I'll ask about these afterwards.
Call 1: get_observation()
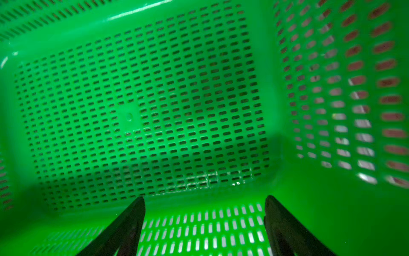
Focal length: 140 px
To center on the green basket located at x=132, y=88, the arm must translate left.
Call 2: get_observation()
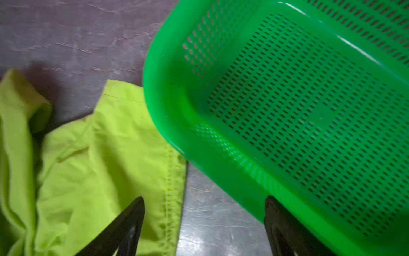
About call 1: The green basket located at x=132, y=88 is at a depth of 18.6 centimeters.
